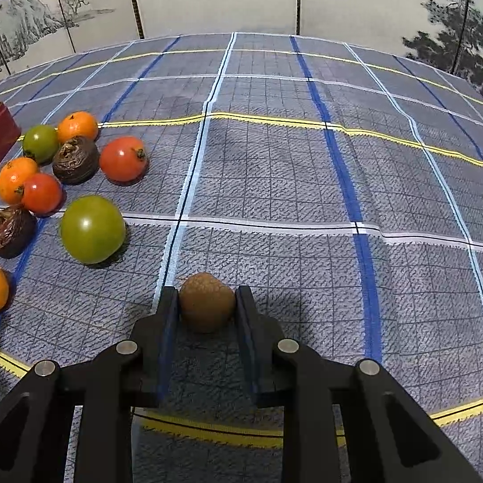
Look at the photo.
please estimate depth for the small brown fruit Roughly 10.6 cm.
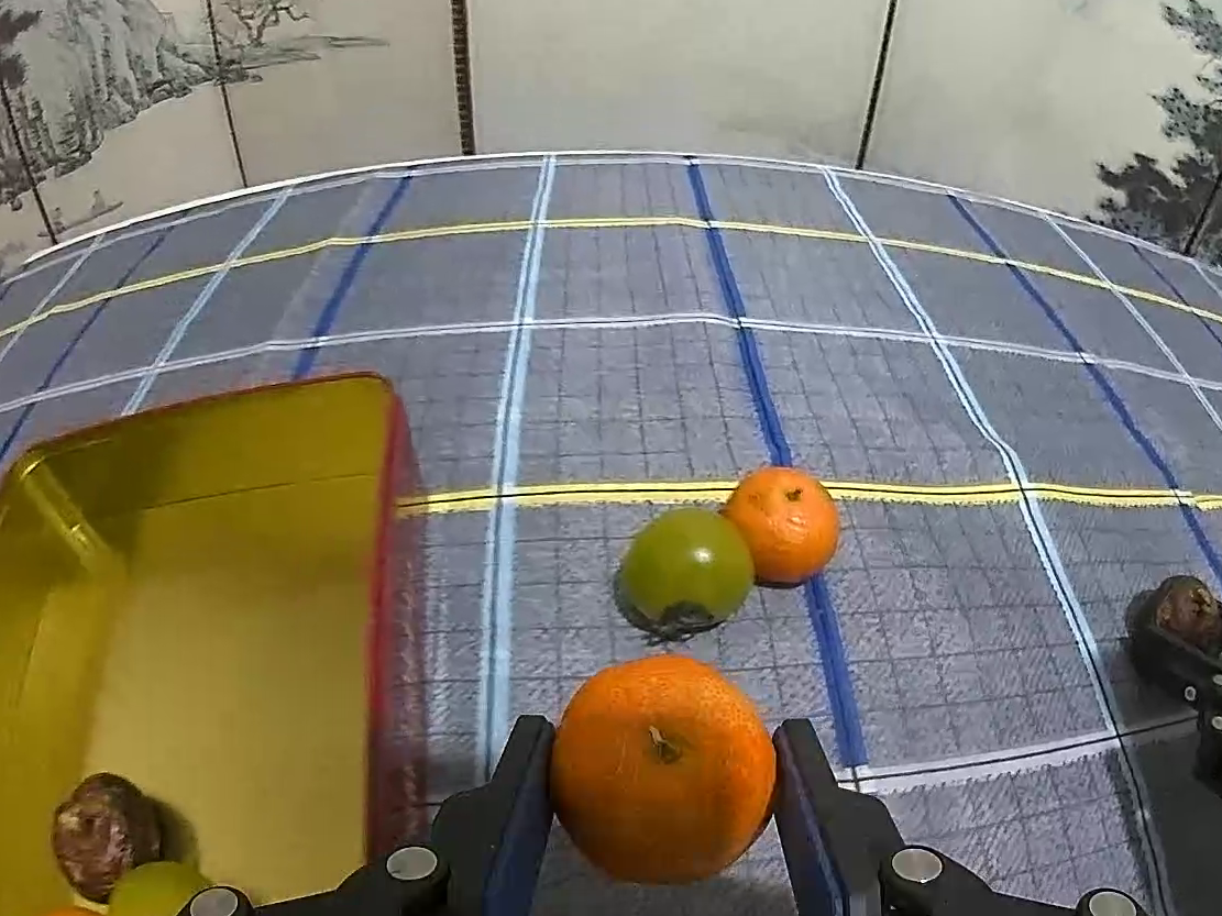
please estimate depth for the mandarin Roughly 9.9 cm.
